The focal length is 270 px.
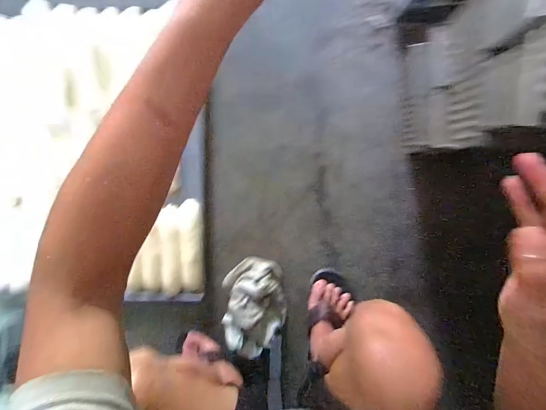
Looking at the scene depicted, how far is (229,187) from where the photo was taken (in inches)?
25.24

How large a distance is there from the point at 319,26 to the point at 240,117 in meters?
0.26

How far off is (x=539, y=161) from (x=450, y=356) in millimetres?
466

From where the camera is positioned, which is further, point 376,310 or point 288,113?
point 288,113

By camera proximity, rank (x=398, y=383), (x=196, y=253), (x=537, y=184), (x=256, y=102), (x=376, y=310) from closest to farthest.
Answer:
(x=537, y=184) → (x=398, y=383) → (x=376, y=310) → (x=256, y=102) → (x=196, y=253)

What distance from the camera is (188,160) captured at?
0.61m

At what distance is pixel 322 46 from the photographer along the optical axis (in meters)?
0.60

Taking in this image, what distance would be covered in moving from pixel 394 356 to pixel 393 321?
3.6 centimetres

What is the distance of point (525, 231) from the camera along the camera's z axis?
6.72 inches

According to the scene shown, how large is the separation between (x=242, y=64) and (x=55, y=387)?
1.877 feet

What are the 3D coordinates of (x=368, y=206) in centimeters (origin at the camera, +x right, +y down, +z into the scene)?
(22.4, 0.4, 64.2)

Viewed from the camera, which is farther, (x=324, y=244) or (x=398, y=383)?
(x=324, y=244)

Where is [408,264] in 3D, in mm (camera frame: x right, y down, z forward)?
(297, 130, 599)

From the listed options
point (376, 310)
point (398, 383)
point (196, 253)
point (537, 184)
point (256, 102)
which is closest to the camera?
point (537, 184)

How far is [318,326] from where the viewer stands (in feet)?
2.07

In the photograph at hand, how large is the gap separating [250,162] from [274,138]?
3.02 inches

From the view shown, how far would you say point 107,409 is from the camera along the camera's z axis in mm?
169

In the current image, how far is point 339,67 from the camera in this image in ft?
1.98

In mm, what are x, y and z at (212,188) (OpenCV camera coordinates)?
(-140, -39, 636)

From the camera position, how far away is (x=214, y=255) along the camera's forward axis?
0.66 meters

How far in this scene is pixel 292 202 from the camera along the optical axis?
2.174 ft

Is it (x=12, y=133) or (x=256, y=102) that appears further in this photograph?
(x=12, y=133)

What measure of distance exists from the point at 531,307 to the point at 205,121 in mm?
573
